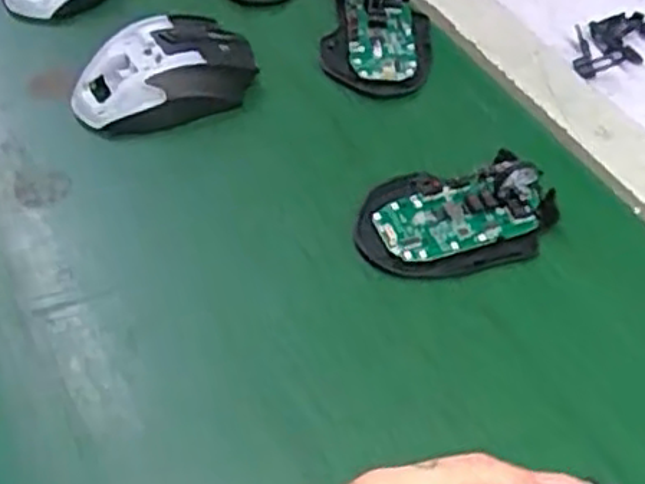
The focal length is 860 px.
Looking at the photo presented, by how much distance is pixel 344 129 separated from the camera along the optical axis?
0.546 meters

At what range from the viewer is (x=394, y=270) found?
468 millimetres

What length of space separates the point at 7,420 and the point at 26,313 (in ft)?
0.175

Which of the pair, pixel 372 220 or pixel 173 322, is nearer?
pixel 173 322

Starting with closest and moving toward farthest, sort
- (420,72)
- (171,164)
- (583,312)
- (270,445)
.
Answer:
(270,445) < (583,312) < (171,164) < (420,72)

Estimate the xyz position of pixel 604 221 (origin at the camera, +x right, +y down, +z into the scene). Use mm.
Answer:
(164, -12, 501)

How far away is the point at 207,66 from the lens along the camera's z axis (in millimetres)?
531

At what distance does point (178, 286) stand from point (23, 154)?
0.458ft

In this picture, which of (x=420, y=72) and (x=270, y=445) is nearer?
(x=270, y=445)

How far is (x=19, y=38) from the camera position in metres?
0.589

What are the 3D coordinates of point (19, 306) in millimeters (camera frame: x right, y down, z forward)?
(-153, 32, 438)

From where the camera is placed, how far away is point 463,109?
548mm

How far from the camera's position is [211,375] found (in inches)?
16.49

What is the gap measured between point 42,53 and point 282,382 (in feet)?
0.958

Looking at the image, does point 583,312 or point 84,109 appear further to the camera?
point 84,109

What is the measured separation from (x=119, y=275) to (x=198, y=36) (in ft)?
0.572

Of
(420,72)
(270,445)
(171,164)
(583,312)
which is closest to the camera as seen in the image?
(270,445)

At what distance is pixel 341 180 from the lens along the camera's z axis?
1.680 ft

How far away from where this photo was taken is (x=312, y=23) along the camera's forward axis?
1.980 ft

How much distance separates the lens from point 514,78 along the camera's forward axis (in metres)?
0.579

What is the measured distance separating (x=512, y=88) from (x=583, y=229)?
0.407 ft

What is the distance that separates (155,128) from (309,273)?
14.0 centimetres

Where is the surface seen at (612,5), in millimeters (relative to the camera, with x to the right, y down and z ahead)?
(220, -180, 643)
